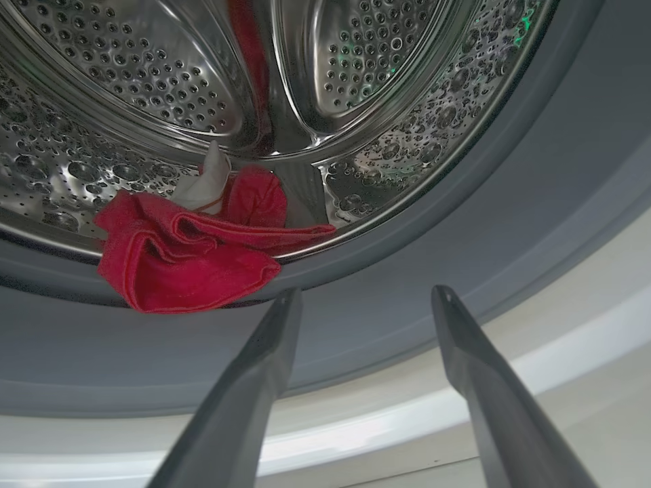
(1) how far away is point (645,258) from the camera in this shot
Solution: 11.4 cm.
(2) What's the z-distance of point (504,413) from the camera?
Solution: 6.1 cm.
(3) Point (324,461) to point (504,413), how far?
Solution: 17.4 cm.
(4) distance camera point (117,381)
Solution: 14.6 cm.
(5) Could you estimate how far point (324,461) is from the camera?
Solution: 19.8 cm.
(6) For this image, determine the depth of point (320,463).
Solution: 19.8 cm.
(7) Which is further into the scene, point (643,282) or point (357,417)?
Solution: Point (357,417).
